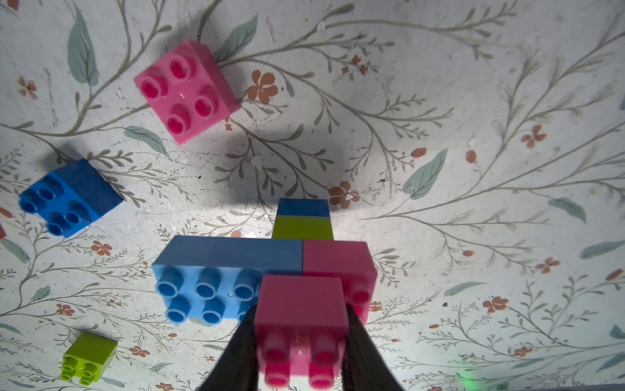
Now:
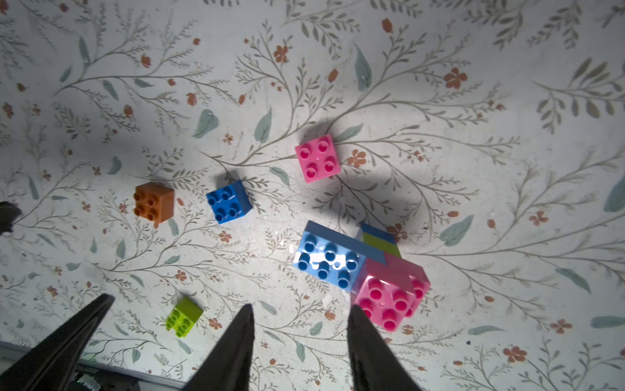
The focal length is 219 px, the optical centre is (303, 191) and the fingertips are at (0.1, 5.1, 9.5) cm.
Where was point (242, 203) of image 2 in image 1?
[98, 197]
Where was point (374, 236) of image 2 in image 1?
[296, 216]
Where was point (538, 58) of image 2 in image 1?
out of view
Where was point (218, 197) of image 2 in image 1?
[38, 197]
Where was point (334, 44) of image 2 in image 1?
out of view
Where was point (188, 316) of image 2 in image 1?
[90, 360]
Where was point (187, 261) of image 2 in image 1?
[64, 291]
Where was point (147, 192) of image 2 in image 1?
out of view
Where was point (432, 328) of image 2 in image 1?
[403, 298]
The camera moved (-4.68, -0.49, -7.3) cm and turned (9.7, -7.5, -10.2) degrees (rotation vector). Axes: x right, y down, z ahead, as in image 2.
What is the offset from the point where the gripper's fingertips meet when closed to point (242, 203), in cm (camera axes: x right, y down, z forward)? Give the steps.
Match in image 1: (98, 197)
Lens distortion: small
With the camera's turn undone = (98, 197) rotated by (-9.7, 7.5, 10.2) degrees = (144, 201)
Parallax in x = 144 - 242 = -98 px
Pixels from centre = 144 - 303 = -159 px
Depth = (focal length * move right - pixels from centre * move ahead) / parallax = (219 * (-4.68) - (-159) * (-7.3)) / (-98) = (-1024.92 - 1160.7) / (-98) = -2185.62 / (-98) = 22.3 cm
Right of the camera = (x - centre x) * depth / focal length = (242 - 303) * 22.3 / 219 = -6.2 cm
Down from the camera = (y - centre y) * depth / focal length = (203 - 191) * 22.3 / 219 = 1.2 cm
From the fingertips = (right, down, depth) - fingertips = (-6.2, 1.2, 22.3) - (0.1, 5.1, 9.5) = (-6.3, -3.9, 12.8) cm
Between the fingers? no
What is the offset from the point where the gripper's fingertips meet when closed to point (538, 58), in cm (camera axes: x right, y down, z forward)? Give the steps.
Match in image 1: out of view, so can't triangulate
Depth by eye ≈ 15.4 cm
Right of the camera ≈ 16.6 cm
Down from the camera ≈ -8.7 cm
From the fingertips = (right, down, depth) - fingertips = (16.6, -8.7, 15.4) - (0.1, 5.1, 9.5) = (16.5, -13.8, 5.9) cm
Between the fingers? no
